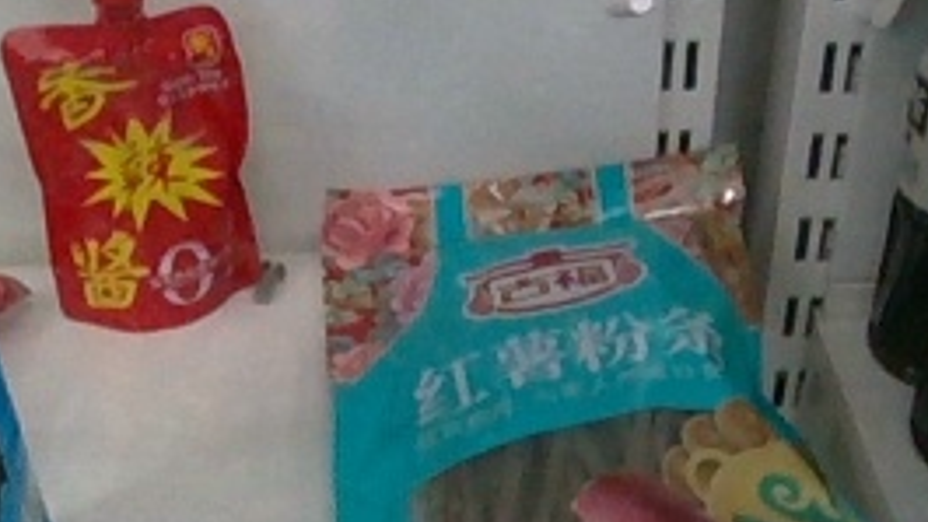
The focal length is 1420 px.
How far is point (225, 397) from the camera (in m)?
0.608
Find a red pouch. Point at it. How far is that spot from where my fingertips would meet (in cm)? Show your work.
Where the fingertips would meet: pixel (559, 463), depth ≈ 10.0 cm
Red pouch: pixel (124, 99), depth ≈ 60.3 cm
Forward = object depth − fingertip depth = 60.3 − 10.0 = 50.3 cm
Right of the fingertips ≈ -14.2 cm
Down from the fingertips ≈ -4.2 cm
Total distance = √(forward² + right² + down²) = √(50.3² + (-14.2)² + (-4.2)²) = 52.4 cm
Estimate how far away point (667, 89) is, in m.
0.685
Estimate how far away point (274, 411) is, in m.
0.601
